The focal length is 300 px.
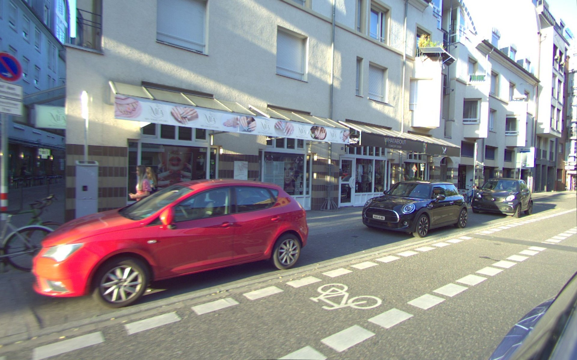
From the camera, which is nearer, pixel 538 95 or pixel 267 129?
pixel 267 129

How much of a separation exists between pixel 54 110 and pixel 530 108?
116 ft

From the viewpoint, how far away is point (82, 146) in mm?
7168

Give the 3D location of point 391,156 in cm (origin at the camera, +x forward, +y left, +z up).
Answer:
(1486, -532, 95)

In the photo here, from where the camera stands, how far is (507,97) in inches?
941

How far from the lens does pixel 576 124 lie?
36583 millimetres

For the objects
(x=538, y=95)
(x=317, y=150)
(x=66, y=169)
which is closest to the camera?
(x=66, y=169)

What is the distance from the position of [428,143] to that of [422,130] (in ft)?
7.92

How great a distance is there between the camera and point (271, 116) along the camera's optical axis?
8.87 meters

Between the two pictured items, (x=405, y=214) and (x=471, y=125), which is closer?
(x=405, y=214)

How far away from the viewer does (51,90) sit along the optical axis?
763cm

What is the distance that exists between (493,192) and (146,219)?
1361cm

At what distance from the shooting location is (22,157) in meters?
24.4

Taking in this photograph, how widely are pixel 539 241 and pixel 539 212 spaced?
8.27m

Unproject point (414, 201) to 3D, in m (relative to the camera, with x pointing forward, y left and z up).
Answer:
(7.78, -3.39, -0.62)

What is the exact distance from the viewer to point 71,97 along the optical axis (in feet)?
23.1

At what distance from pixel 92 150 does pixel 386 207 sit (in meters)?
7.53

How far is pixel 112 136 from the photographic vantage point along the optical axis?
757cm

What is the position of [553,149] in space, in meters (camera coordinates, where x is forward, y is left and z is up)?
(32.75, -29.51, 2.86)

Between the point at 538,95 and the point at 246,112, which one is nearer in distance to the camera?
the point at 246,112

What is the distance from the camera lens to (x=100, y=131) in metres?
7.40

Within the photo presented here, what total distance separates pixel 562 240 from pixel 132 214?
31.1ft

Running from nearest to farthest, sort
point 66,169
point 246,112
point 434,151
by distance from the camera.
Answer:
point 66,169, point 246,112, point 434,151
